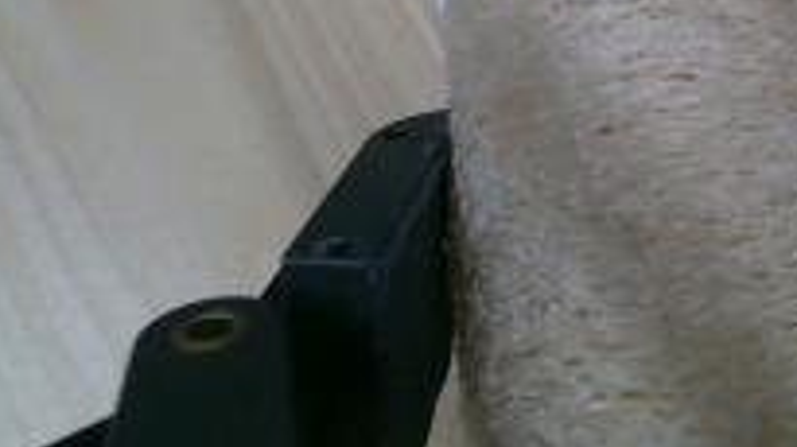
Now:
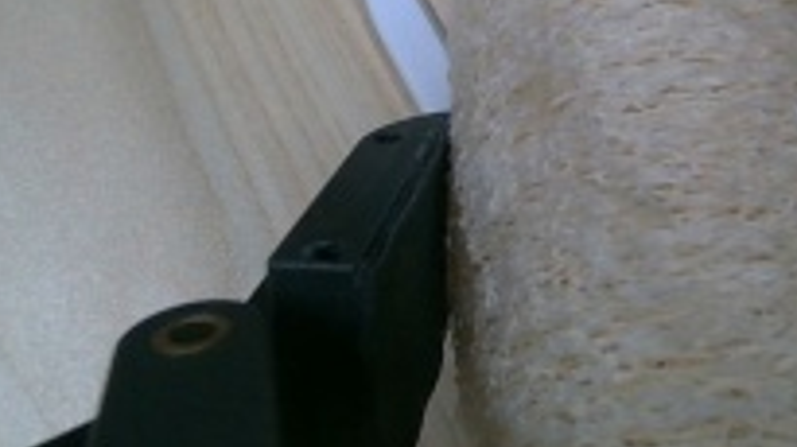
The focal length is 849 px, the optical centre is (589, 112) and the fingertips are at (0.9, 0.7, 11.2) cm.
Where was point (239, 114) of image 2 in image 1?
[339, 116]
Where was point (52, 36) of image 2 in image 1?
[182, 57]
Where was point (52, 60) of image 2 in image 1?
[183, 76]
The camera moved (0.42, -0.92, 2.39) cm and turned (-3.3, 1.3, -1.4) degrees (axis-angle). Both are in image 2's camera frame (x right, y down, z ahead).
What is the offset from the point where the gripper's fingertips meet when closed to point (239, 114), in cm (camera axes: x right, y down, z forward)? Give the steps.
Match in image 1: (339, 116)
Lens distortion: small
Corrected for the turn = (339, 116) rotated by (3.3, -1.3, 1.4) degrees = (318, 61)
Shift in x = 318 - 239 = 79 px
Pixels from centre = 318 - 589 = -271 px
Depth = (focal length * move right - pixels from centre * move ahead) / shift = (849 * 0.42 - (-271) * 2.39) / 79 = (356.58 - (-647.69)) / 79 = 1004.27 / 79 = 12.7 cm
Right of the camera = (x - centre x) * depth / focal length = (239 - 589) * 12.7 / 849 = -5.2 cm
Down from the camera = (y - centre y) * depth / focal length = (114 - 112) * 12.7 / 849 = 0.0 cm
Offset = (right, down, depth) - fingertips = (-5.2, 0.0, 12.7) - (0.9, 0.7, 11.2) = (-6.1, -0.7, 1.5) cm
Would closing now pinch that exact spot? no
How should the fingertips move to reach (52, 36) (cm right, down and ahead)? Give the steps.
Match in image 1: (182, 57)
Lens distortion: small
Corrected for the turn = (182, 57) rotated by (3.3, -1.3, 1.4) degrees = (158, -4)
Shift in x = 158 - 52 = 106 px
Pixels from centre = 158 - 589 = -431 px
Depth = (focal length * move right - pixels from centre * move ahead) / shift = (849 * 0.42 - (-431) * 2.39) / 106 = (356.58 - (-1030.09)) / 106 = 1386.67 / 106 = 13.1 cm
Right of the camera = (x - centre x) * depth / focal length = (52 - 589) * 13.1 / 849 = -8.3 cm
Down from the camera = (y - centre y) * depth / focal length = (36 - 112) * 13.1 / 849 = -1.2 cm
Offset = (right, down, depth) - fingertips = (-8.3, -1.2, 13.1) - (0.9, 0.7, 11.2) = (-9.2, -1.9, 1.9) cm
Would closing now pinch that exact spot? no
